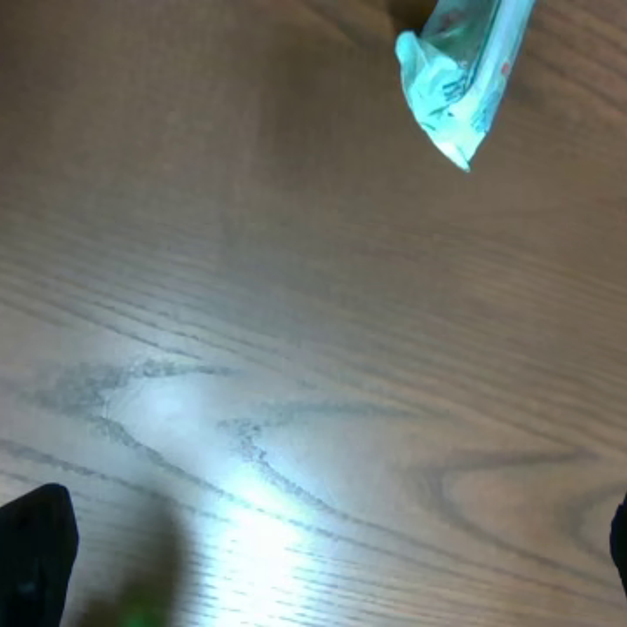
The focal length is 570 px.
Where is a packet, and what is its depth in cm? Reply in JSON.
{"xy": [460, 58], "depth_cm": 26.6}
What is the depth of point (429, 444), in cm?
33.2
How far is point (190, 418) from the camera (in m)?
0.312
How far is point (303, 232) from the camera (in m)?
0.301
